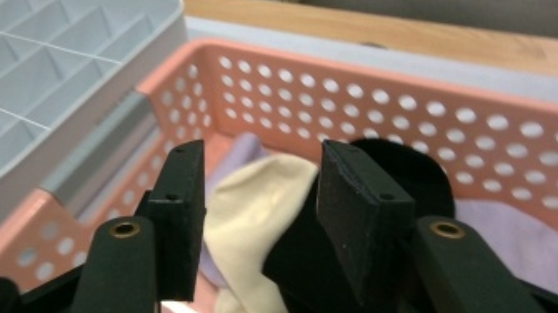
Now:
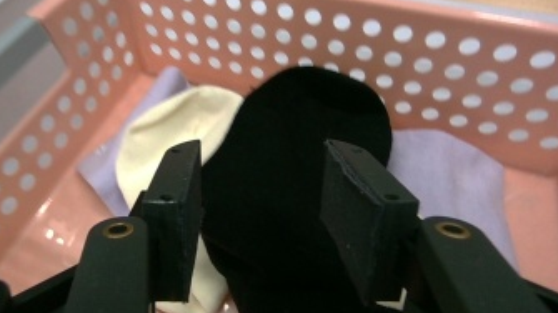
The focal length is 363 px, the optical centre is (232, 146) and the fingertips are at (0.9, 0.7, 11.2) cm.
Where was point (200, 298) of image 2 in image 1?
out of view
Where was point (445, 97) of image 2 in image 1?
[507, 171]
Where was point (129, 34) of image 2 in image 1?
[209, 100]
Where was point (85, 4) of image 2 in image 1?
[180, 79]
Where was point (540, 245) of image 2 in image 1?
out of view
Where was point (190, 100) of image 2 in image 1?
[270, 166]
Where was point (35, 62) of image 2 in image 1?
[140, 129]
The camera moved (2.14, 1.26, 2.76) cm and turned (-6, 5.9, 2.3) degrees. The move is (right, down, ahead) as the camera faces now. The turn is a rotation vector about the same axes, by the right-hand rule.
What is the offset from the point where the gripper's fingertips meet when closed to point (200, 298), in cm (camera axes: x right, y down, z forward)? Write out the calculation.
In image 1: out of view, so can't triangulate
Depth by eye ≈ 16.4 cm
Right of the camera = (x - centre x) · depth / focal length = (200 - 232) · 16.4 / 363 = -1.4 cm
Down from the camera = (y - centre y) · depth / focal length = (298 - 146) · 16.4 / 363 = 6.9 cm
Offset = (right, down, depth) - fingertips = (-1.4, 6.9, 16.4) - (0.9, 0.7, 11.2) = (-2.3, 6.2, 5.2) cm
Between the fingers? no
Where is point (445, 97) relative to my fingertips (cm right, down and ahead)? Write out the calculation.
In image 1: (507, 171)
Lens distortion: small
Without the rotation = (507, 171) rotated by (6, -5.9, -2.3) degrees = (452, 123)
Shift in y = 123 - 97 = 26 px
Pixels from centre = 123 - 146 = -23 px
Depth = (focal length · move down - pixels from centre · move ahead) / shift = (363 · 1.26 - (-23) · 2.76) / 26 = (457.38 - (-63.48)) / 26 = 520.86 / 26 = 20.0 cm
Right of the camera = (x - centre x) · depth / focal length = (445 - 232) · 20.0 / 363 = 11.7 cm
Down from the camera = (y - centre y) · depth / focal length = (97 - 146) · 20.0 / 363 = -2.7 cm
Offset = (right, down, depth) - fingertips = (11.7, -2.7, 20.0) - (0.9, 0.7, 11.2) = (10.8, -3.4, 8.8) cm
Between the fingers? no
